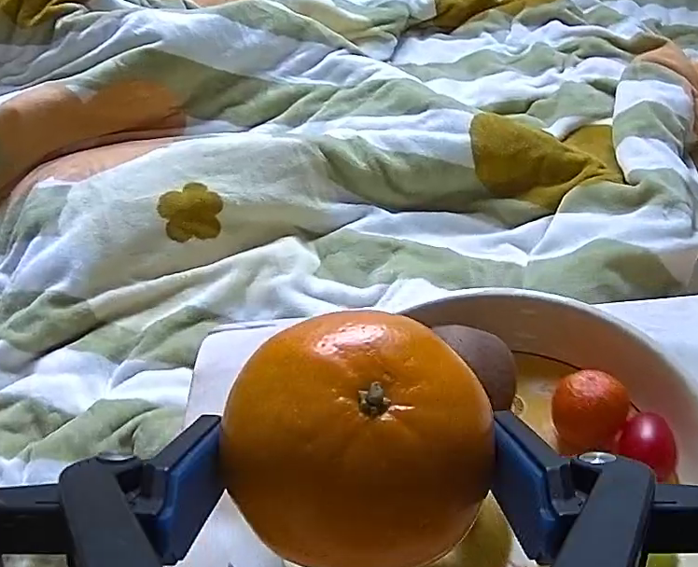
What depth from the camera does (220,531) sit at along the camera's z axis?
28.3 centimetres

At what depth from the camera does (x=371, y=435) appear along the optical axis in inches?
4.61

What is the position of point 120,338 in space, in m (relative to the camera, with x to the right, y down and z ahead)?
(-0.209, 0.051, 0.615)

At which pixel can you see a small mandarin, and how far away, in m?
(590, 412), 0.285 m

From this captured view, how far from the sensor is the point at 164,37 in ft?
2.522

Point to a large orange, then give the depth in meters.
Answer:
(357, 443), 0.117 meters

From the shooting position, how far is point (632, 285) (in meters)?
0.551

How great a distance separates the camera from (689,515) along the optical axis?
0.300 ft

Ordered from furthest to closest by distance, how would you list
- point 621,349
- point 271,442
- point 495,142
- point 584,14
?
point 584,14 > point 495,142 > point 621,349 > point 271,442

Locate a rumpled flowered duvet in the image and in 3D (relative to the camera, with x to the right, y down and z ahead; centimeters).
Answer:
(263, 140), at (-9.0, -15.0, 71.8)

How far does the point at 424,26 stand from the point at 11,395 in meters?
0.784

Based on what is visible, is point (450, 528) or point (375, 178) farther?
point (375, 178)

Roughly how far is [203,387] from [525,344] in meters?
0.159

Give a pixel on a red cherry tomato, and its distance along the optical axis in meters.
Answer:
(648, 440), 0.274 meters

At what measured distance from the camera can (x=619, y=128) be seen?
2.396 ft

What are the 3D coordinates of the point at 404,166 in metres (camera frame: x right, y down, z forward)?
(0.057, -0.120, 0.709)

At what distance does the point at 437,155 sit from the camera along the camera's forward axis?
2.321 ft

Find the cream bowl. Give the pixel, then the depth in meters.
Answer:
[683,393], 0.289 meters

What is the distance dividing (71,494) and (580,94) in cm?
85.4

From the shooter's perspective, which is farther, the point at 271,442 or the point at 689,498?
the point at 271,442

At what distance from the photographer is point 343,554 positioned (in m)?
0.120

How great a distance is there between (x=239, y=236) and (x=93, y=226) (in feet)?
0.478
